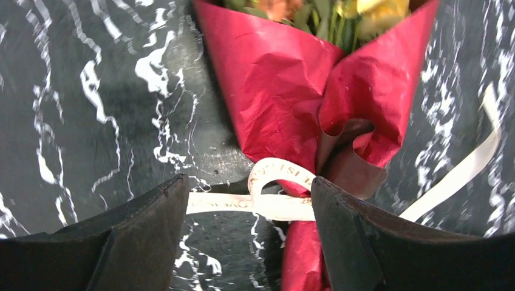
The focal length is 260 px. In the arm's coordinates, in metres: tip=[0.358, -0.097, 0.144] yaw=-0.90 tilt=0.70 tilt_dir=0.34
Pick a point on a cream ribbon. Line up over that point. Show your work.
Cream ribbon: pixel (281, 207)
Where the gripper would land: (218, 139)
Offset right in the picture ~ 0.053 m
Offset up in the picture ~ -0.060 m
Picture right, in the arm's axes = (cos(yaw), sin(yaw)) = (cos(-0.90), sin(-0.90)) = (0.622, -0.783)
Picture up, in the arm's axes = (-sin(yaw), cos(yaw)) = (0.783, 0.622)
Move = offset right * picture right + offset up * picture up = 0.053 * (0.622, -0.783) + (-0.060) * (0.783, 0.622) = (-0.014, -0.079) m
New position = tip + move = (0.358, -0.097) + (-0.014, -0.079) = (0.344, -0.176) m
Length of the move = sqrt((-0.014)**2 + (-0.079)**2) = 0.080 m
Lined up before moving (within 0.02 m)? 0.080 >= 0.02, so no
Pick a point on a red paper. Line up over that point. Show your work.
Red paper: pixel (290, 85)
Where the gripper would land: (218, 139)
Offset right in the picture ~ 0.051 m
Offset up in the picture ~ 0.054 m
Picture right, in the arm's axes = (cos(yaw), sin(yaw)) = (cos(-0.90), sin(-0.90)) = (0.622, -0.783)
Picture up, in the arm's axes = (-sin(yaw), cos(yaw)) = (0.783, 0.622)
Move = offset right * picture right + offset up * picture up = 0.051 * (0.622, -0.783) + 0.054 * (0.783, 0.622) = (0.074, -0.006) m
New position = tip + move = (0.358, -0.097) + (0.074, -0.006) = (0.432, -0.103) m
Length of the move = sqrt(0.074**2 + (-0.006)**2) = 0.074 m
Lined up before moving (within 0.02 m)? 0.074 >= 0.02, so no
